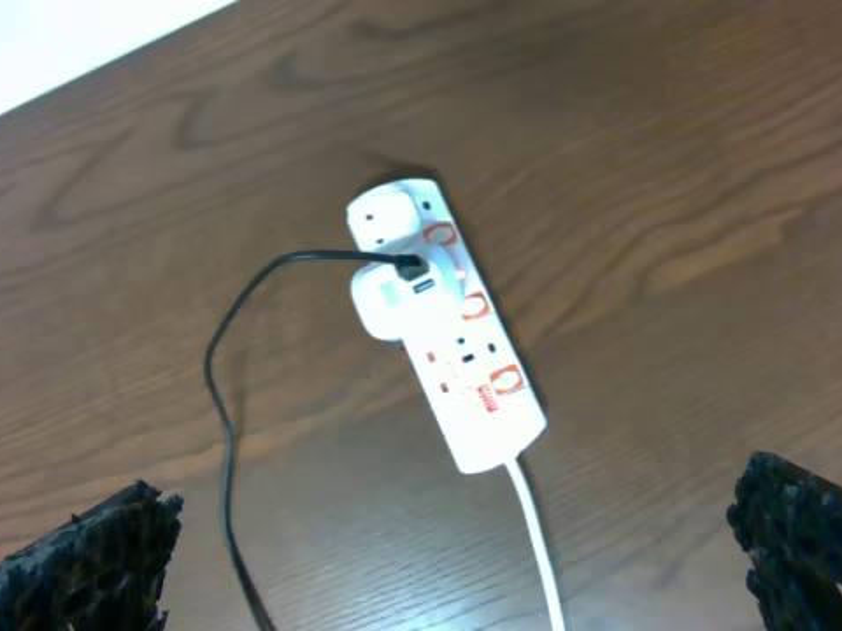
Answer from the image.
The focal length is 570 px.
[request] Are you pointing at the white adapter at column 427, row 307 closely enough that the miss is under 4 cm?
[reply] No
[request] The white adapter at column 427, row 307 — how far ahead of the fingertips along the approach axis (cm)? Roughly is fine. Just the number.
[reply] 26
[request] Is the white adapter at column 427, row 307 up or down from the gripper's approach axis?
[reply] down
